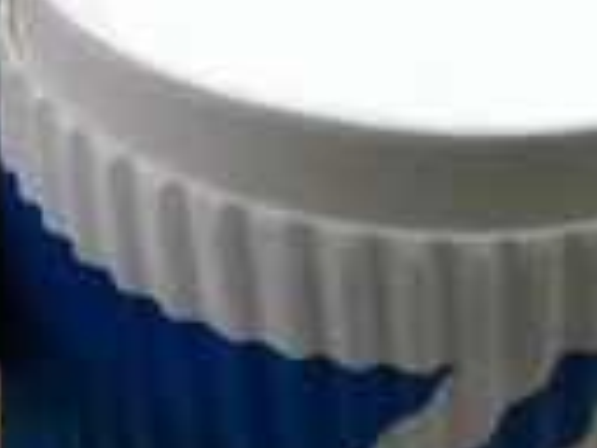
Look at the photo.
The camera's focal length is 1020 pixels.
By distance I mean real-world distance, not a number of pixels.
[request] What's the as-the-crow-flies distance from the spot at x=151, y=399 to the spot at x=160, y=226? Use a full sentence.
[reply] The real-world distance between the spot at x=151, y=399 and the spot at x=160, y=226 is approximately 0.5 inches.
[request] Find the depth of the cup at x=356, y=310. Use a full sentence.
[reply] The camera sees the cup at x=356, y=310 at a depth of 2.5 inches.
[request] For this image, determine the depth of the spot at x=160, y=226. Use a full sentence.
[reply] The camera sees the spot at x=160, y=226 at a depth of 2.5 inches.
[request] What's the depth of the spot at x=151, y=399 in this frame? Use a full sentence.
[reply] The range from the camera to the spot at x=151, y=399 is 2.8 inches.
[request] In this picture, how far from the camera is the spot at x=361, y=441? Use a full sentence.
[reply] The image puts the spot at x=361, y=441 at a depth of 2.7 inches.
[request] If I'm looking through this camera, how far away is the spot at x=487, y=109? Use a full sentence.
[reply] The distance from the camera to the spot at x=487, y=109 is 2.5 inches.
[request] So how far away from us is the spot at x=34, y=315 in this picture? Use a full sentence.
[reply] The estimated depth of the spot at x=34, y=315 from the camera is 3.0 inches.
